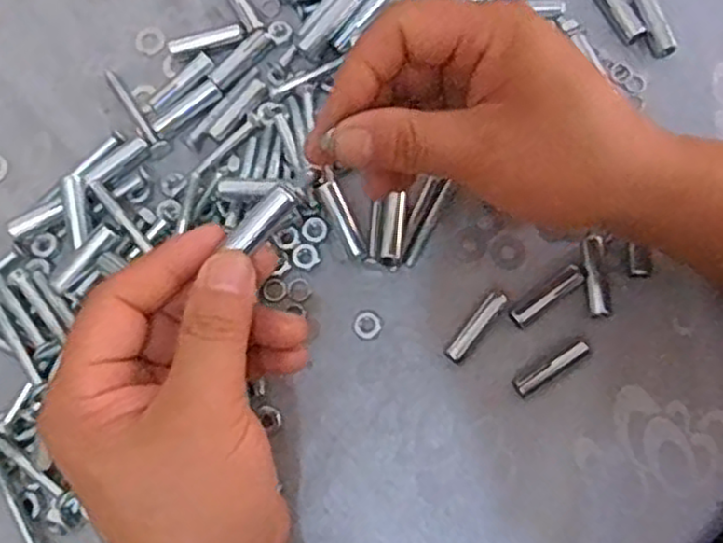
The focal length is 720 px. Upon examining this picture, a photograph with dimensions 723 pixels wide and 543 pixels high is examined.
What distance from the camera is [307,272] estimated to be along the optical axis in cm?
35.9

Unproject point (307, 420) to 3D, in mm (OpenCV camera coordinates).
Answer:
(-25, 71, 346)

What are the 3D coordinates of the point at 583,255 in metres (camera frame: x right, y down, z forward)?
(0.108, -0.008, 0.342)

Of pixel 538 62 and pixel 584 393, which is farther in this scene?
pixel 584 393

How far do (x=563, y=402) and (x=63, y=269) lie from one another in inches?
9.76

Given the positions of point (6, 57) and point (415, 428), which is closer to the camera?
point (415, 428)

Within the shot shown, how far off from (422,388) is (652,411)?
0.110 m

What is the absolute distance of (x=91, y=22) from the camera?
15.83 inches

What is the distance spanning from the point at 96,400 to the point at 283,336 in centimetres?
7.0

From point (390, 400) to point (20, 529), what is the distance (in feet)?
0.582

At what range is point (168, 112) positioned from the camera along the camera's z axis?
0.377 metres

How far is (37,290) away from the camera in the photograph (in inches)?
13.97

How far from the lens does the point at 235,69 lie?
381 millimetres

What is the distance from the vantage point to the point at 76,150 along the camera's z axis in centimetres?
38.5

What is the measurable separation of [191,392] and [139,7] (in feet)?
0.826

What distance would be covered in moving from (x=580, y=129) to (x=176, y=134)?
0.709 ft

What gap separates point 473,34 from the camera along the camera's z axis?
0.848 feet

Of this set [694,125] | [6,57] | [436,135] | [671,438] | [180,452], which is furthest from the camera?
[6,57]

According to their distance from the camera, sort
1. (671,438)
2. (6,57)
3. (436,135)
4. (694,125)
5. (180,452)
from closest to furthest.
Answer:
(180,452) → (436,135) → (671,438) → (694,125) → (6,57)

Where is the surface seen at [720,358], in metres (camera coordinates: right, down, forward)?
(0.174, 0.042, 0.336)

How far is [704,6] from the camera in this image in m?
0.374

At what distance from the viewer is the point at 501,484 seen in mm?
330

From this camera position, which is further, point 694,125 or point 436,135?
point 694,125
